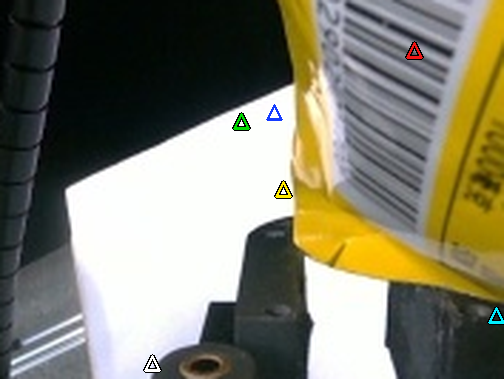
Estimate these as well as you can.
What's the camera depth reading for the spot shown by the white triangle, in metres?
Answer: The camera is separated from the spot shown by the white triangle by 0.262 meters.
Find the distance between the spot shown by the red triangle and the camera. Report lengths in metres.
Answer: From the viewpoint of this photo, the spot shown by the red triangle is 0.053 meters away.
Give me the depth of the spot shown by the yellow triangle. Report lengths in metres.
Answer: Measured from the camera, the spot shown by the yellow triangle is 0.316 meters away.
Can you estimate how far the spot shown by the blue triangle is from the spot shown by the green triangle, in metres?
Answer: The estimated distance from the spot shown by the blue triangle to the spot shown by the green triangle is 0.022 meters.
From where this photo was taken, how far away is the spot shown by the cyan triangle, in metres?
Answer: Looking through the camera, the spot shown by the cyan triangle is about 0.075 meters away.
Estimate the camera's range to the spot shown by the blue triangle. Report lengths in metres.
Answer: The spot shown by the blue triangle appears at a camera distance of 0.371 meters.
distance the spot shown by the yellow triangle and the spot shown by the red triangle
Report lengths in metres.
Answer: The spot shown by the red triangle lies at a distance from the spot shown by the yellow triangle of about 0.263 meters.
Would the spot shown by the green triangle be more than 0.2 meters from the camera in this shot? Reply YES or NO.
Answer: YES.
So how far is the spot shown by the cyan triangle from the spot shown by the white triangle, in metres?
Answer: The Euclidean distance from the spot shown by the cyan triangle to the spot shown by the white triangle measures 0.209 meters.
